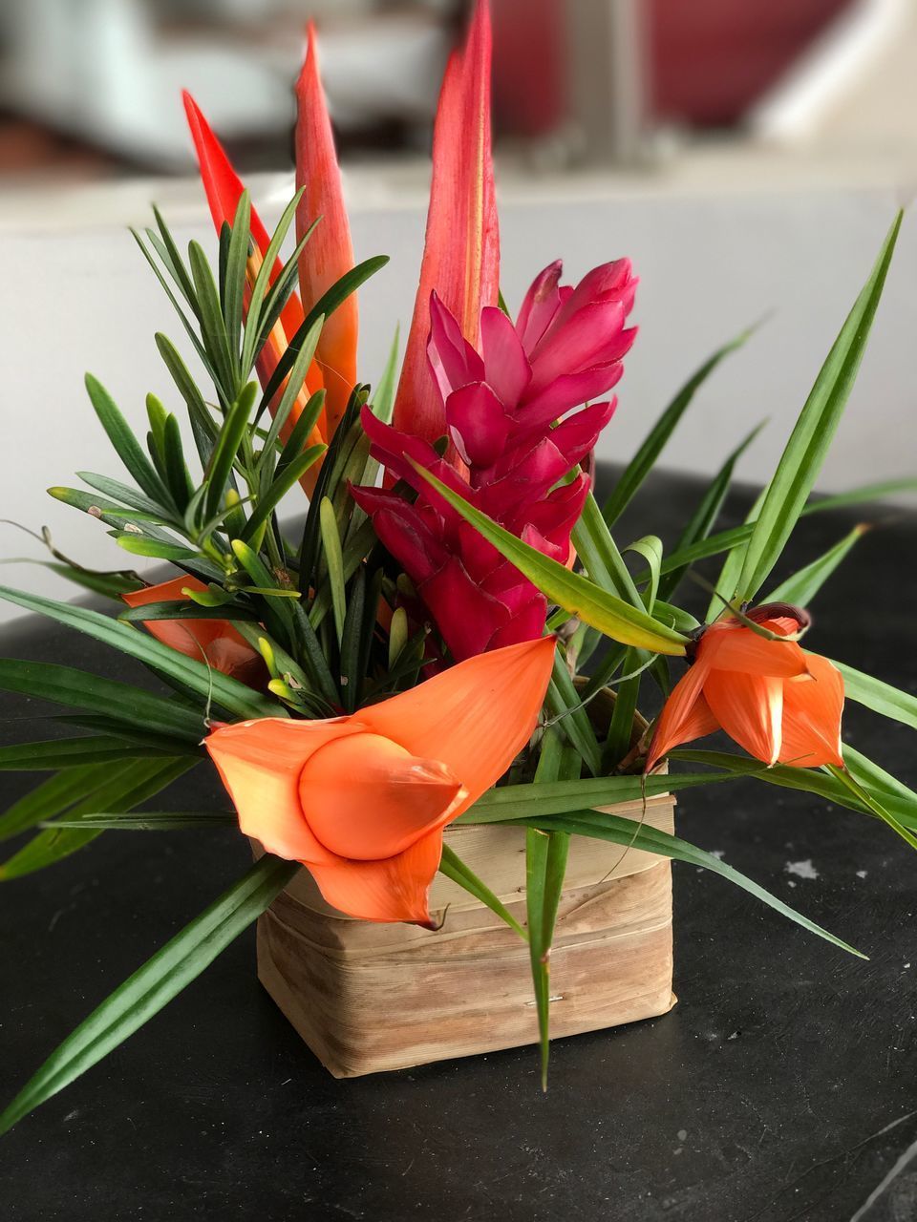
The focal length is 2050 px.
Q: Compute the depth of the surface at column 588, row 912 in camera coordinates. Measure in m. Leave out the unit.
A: 0.729
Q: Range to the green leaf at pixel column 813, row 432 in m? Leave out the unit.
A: 0.727
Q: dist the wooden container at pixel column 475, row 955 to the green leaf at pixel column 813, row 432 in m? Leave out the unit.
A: 0.220
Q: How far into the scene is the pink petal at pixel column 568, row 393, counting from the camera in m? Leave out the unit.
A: 0.639
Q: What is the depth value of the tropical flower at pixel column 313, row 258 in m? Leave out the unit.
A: 0.694
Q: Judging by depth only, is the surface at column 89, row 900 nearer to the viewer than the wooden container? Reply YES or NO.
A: NO
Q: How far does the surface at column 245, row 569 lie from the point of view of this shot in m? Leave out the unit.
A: 0.651
